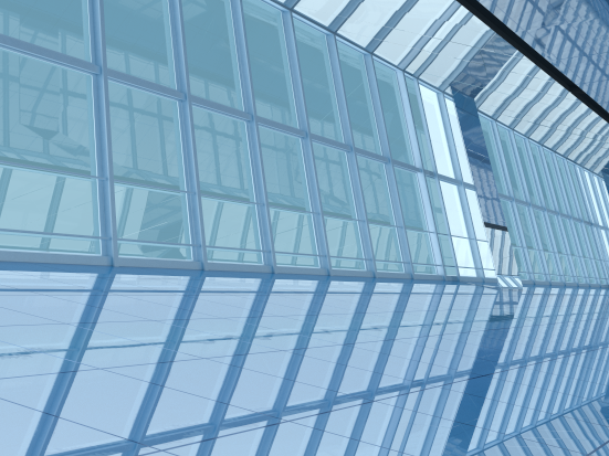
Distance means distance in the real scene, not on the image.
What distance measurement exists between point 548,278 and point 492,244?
930 centimetres

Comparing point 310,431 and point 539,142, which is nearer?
point 310,431

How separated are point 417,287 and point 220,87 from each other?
25264 mm

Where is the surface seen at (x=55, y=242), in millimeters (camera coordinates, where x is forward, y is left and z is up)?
(44837, 11320, -747)

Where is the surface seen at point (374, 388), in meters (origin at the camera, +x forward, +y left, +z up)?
(5.77, -0.36, -0.80)

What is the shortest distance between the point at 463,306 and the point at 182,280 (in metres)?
4.79

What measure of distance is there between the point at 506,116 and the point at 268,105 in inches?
575

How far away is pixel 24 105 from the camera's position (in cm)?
4685

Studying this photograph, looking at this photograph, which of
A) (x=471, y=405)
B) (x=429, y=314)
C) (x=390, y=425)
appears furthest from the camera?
(x=429, y=314)

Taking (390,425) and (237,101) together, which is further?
(237,101)

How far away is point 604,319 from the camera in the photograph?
1642cm

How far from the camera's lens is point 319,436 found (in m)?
4.29

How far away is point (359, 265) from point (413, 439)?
109 ft

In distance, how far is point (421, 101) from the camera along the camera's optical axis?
23083 millimetres

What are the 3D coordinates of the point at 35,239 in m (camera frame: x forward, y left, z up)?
(45.51, 12.44, -0.63)

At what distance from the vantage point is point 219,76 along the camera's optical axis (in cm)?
4134

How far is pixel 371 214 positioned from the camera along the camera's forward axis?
38.6 meters

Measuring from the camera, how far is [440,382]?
6.41 m

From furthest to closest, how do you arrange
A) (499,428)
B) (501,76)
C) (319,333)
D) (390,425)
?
(501,76)
(319,333)
(499,428)
(390,425)

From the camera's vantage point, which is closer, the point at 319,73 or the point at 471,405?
the point at 471,405

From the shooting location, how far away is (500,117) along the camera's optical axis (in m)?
28.3

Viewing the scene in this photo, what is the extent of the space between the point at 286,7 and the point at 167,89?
477cm

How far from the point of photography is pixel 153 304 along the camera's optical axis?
26.6ft
